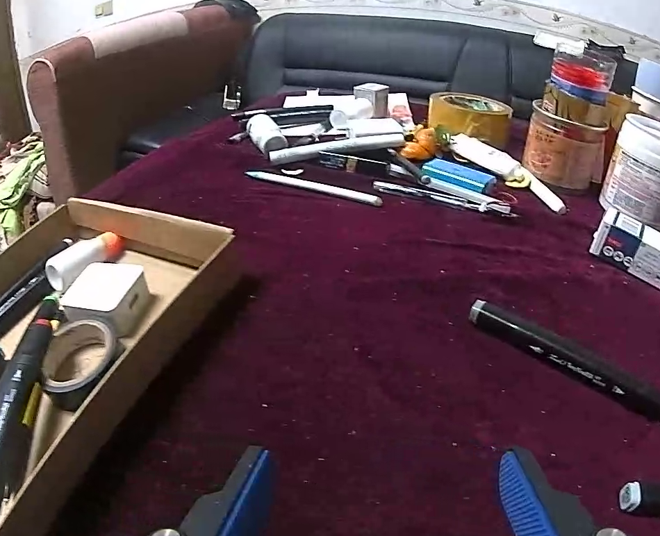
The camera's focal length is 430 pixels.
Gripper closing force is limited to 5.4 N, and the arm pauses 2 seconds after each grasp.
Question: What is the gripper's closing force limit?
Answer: The closing force limit is 5.4 N.

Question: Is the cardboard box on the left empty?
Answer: No, it holds several items.

Question: In terms of distance to the camera, which is greater: the small white box at (x=635, y=247) or the dark sofa at (x=392, y=53)?
Answer: dark sofa

Question: What distance is point (x=356, y=134) from the camera at? Measure in inches.
Answer: 18.1

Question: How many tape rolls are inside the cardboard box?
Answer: Just one.

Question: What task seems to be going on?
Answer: The gripper seems to be sorting markers and other small items from the table into a cardboard box.

